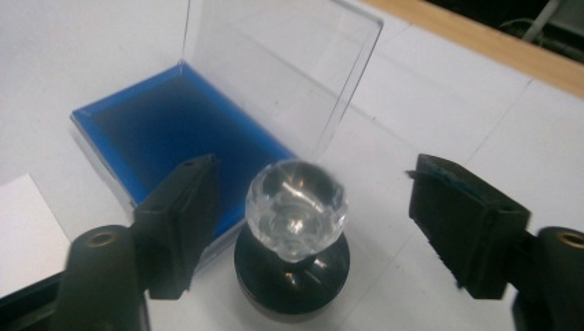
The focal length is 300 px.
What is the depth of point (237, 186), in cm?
16.5
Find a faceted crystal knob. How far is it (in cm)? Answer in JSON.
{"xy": [295, 202], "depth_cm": 9.6}
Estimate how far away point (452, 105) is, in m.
0.234
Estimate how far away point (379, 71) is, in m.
0.257
